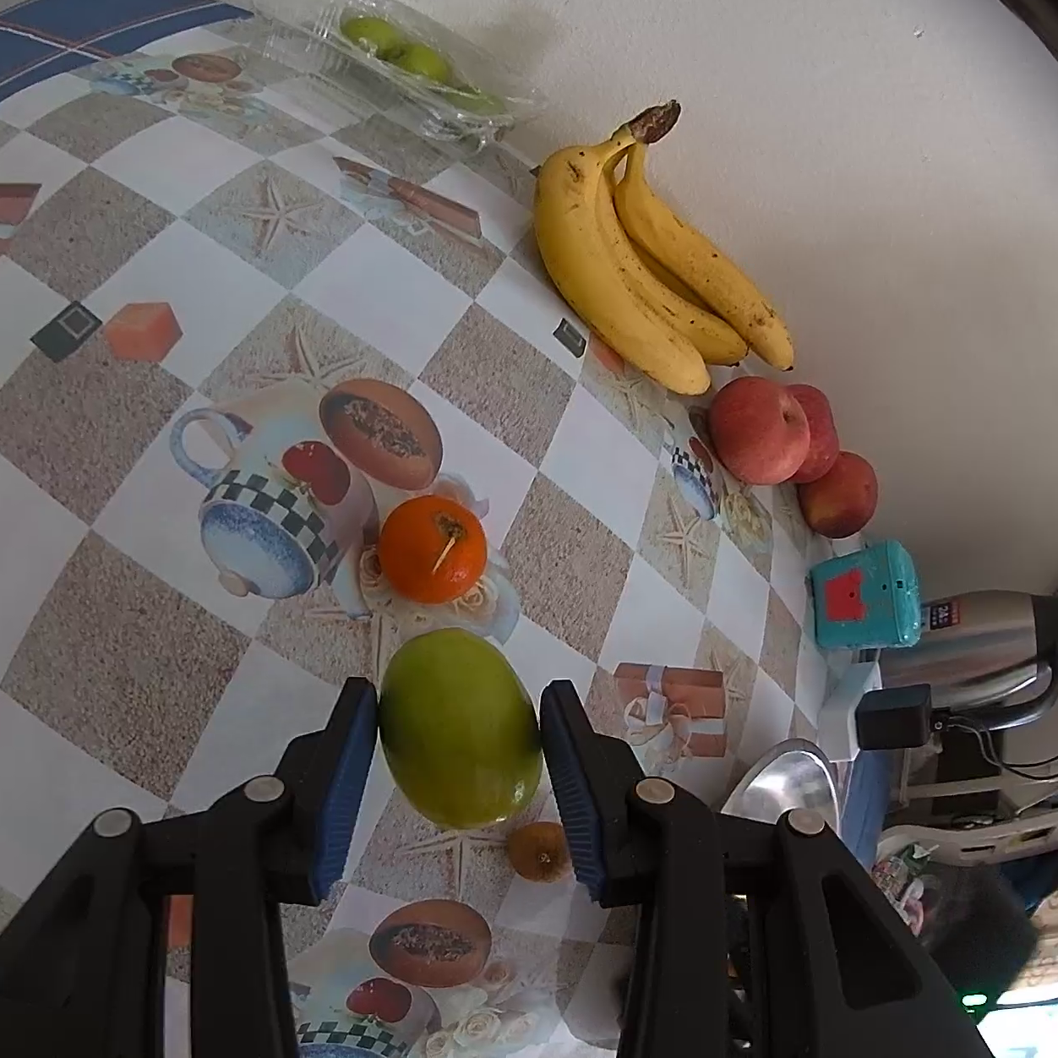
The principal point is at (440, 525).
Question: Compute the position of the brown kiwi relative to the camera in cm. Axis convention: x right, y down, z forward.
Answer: (3.2, 11.0, 16.4)

